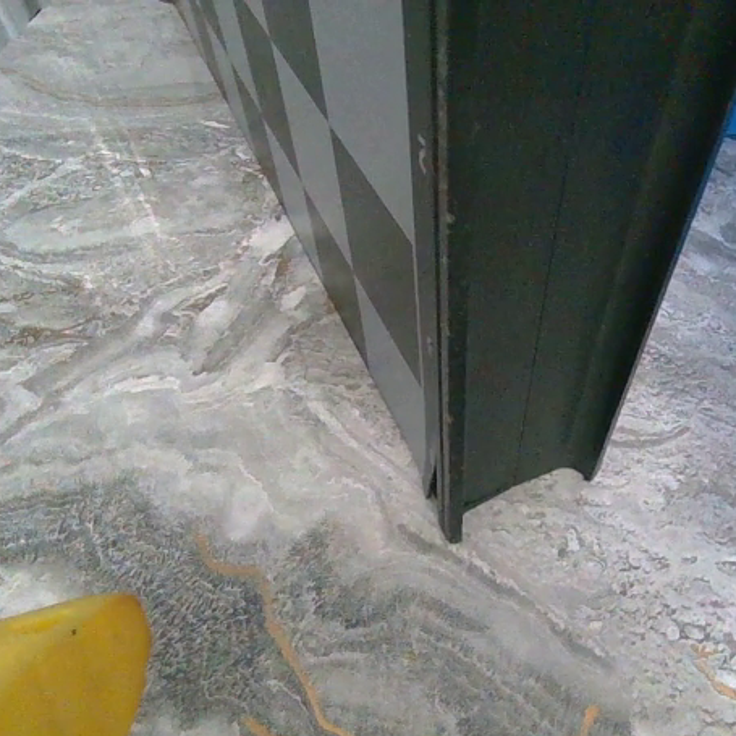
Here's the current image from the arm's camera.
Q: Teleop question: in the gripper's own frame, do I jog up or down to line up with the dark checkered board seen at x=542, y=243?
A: Go up.
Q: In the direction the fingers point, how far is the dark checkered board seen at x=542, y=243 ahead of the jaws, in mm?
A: 27 mm forward.
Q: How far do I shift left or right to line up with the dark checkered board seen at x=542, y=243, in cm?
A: That's 1.2 cm right.
